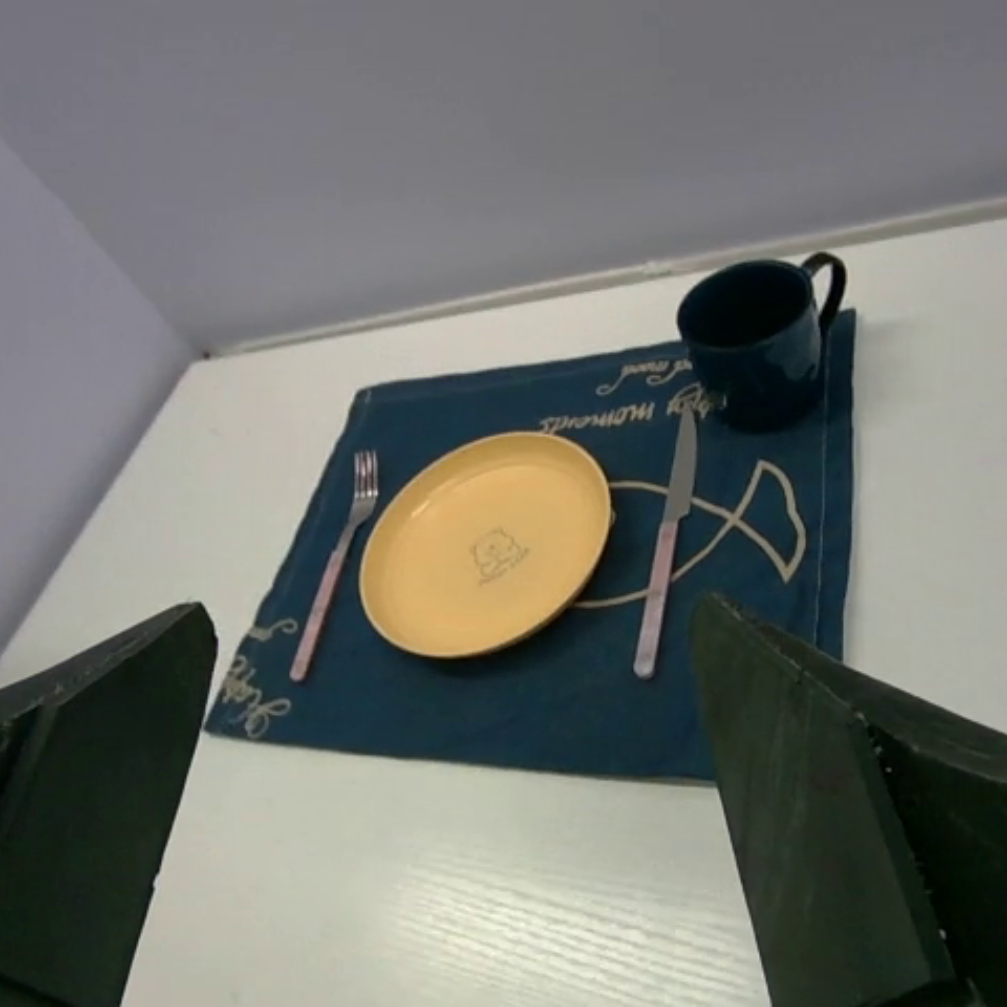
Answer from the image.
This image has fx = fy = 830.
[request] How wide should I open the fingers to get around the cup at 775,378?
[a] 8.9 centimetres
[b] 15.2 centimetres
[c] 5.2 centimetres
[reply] [a]
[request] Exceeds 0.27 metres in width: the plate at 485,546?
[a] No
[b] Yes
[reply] [a]
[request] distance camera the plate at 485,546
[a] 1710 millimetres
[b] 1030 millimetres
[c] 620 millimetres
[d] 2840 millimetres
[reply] [c]
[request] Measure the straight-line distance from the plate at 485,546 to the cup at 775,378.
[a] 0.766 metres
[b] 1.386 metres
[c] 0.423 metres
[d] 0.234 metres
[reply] [d]
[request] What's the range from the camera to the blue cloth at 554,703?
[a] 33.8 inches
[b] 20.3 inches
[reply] [b]
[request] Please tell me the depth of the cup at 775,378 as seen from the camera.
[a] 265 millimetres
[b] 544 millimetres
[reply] [b]
